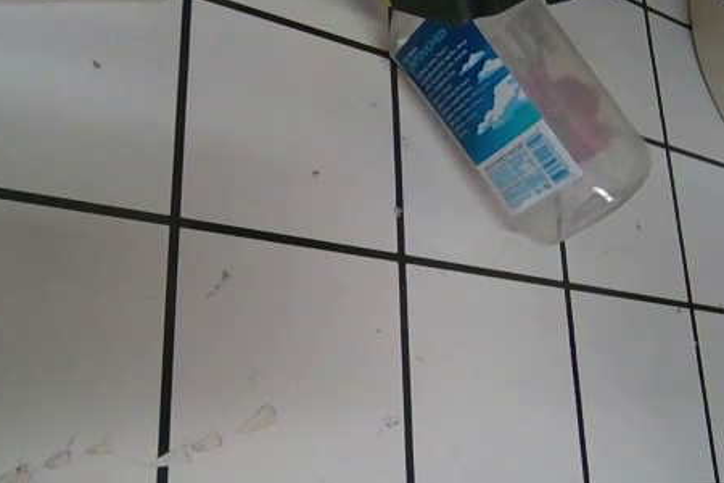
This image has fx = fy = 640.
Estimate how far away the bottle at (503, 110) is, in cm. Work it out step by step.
True size: about 6.3 cm
Edge pixels: (458, 142), (581, 57)
Size in pixels = sqrt((581 - 458)^2 + (142 - 57)^2) = 150 px
Depth = focal length * true size / size in pixels = 640 * 6.3 / 150 = 26.9 cm
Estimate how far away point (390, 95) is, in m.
0.294
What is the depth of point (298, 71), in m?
0.274
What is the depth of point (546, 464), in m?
0.287
